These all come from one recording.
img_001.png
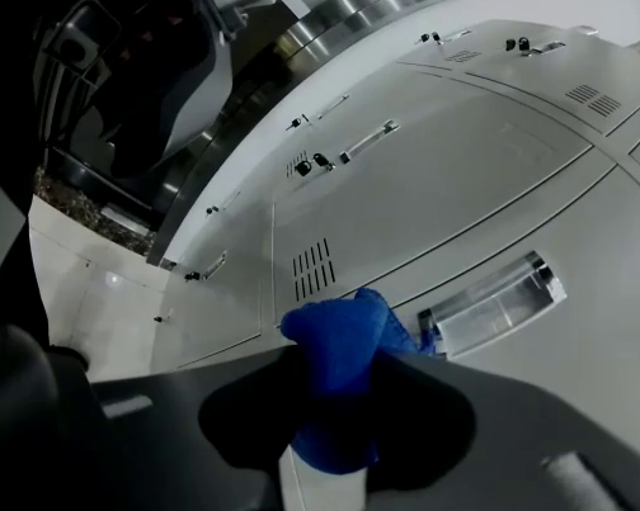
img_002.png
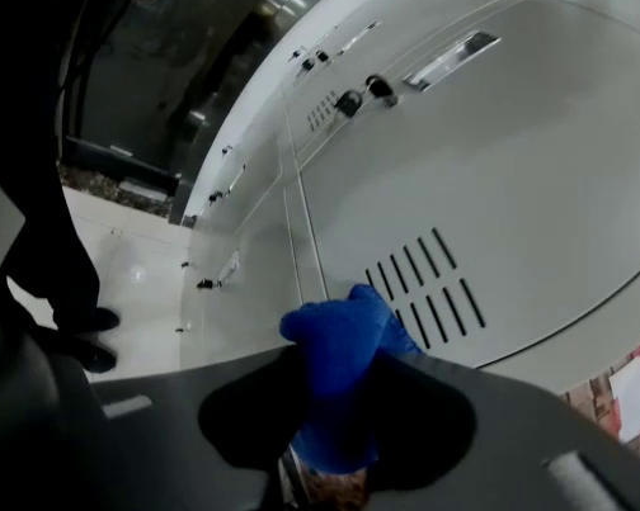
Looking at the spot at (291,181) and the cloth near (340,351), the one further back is the spot at (291,181).
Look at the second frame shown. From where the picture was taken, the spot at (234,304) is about three hundred five millimetres away.
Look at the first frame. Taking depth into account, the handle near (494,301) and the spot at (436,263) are fifty-four millimetres apart.
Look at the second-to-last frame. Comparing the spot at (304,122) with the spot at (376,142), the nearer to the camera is the spot at (376,142).
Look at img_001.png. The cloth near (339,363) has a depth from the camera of seventy-nine millimetres.
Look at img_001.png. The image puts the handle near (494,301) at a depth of one hundred two millimetres.
